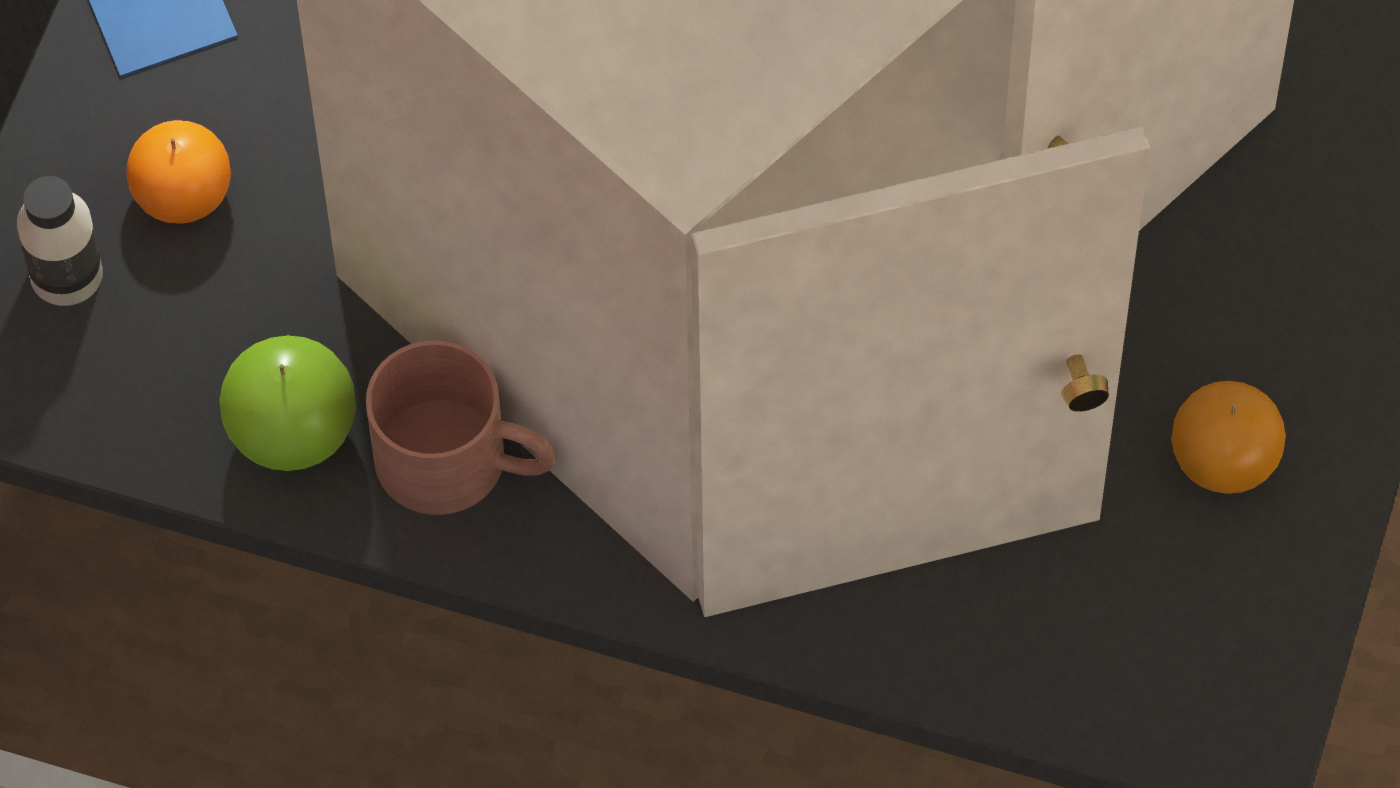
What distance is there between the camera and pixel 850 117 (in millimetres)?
3018

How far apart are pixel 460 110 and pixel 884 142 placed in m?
0.28

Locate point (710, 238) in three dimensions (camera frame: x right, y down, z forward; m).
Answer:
(0.006, -0.082, 2.725)

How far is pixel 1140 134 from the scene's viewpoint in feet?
9.03

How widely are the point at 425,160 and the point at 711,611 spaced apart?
34.7 centimetres

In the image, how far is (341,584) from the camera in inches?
150.31

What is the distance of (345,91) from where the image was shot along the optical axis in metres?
2.99

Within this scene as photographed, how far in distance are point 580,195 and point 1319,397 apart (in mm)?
598

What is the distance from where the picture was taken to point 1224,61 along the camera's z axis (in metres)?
3.15

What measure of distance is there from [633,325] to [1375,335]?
56.2 cm

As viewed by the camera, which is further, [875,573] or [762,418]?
[875,573]

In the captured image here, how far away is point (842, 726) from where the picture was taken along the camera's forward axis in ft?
12.34

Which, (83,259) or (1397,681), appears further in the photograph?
(1397,681)

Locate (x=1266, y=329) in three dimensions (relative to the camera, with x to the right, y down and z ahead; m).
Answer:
(0.353, -0.040, 3.210)

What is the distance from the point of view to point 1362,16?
10.878 feet

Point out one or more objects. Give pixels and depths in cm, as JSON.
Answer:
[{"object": "bottle", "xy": [58, 242], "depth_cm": 316.2}]

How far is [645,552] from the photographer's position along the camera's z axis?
10.276ft

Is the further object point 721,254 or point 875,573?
point 875,573
